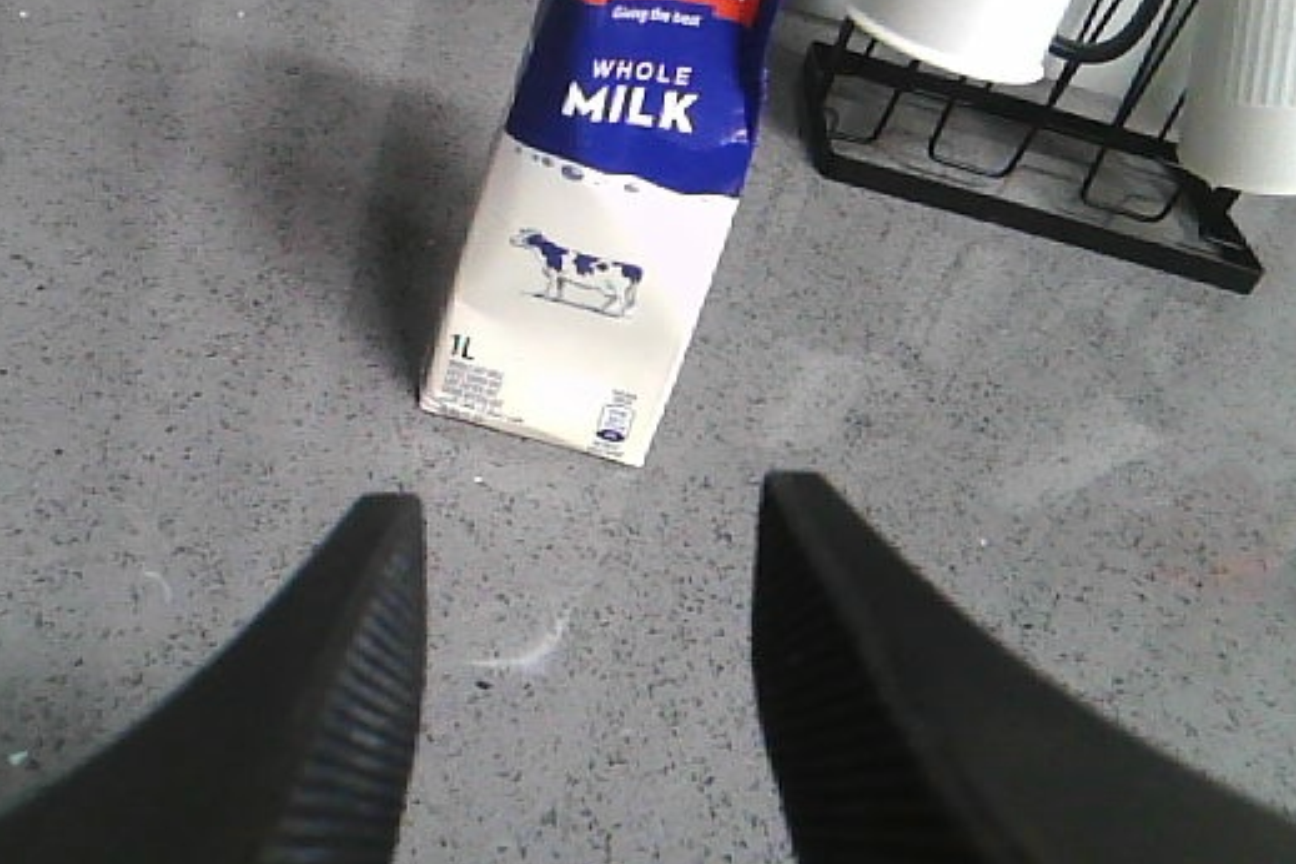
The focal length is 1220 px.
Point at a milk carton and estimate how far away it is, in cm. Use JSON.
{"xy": [620, 156], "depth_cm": 31.8}
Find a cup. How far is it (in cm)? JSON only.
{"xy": [1282, 118], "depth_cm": 53.1}
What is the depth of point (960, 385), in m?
0.474
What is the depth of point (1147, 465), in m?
0.466
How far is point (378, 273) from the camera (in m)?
0.429
